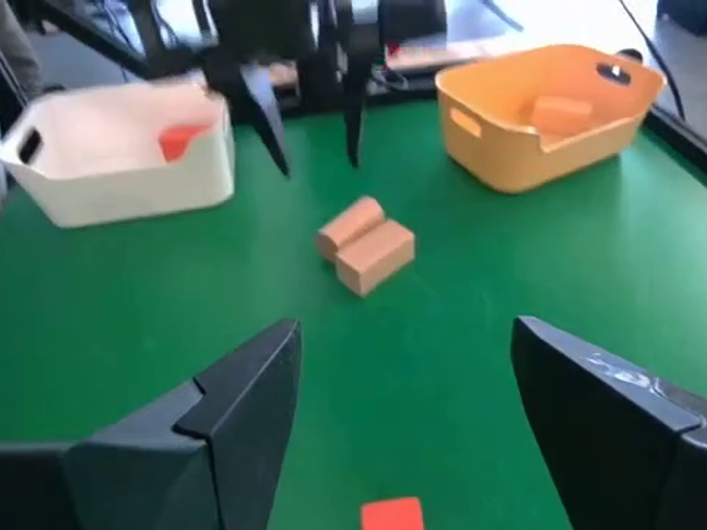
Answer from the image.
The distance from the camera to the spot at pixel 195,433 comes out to 2.4 in.
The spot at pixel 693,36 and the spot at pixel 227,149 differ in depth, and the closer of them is the spot at pixel 227,149.
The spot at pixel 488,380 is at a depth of 12.4 in.
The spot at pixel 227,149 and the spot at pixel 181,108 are 3.8 in apart.
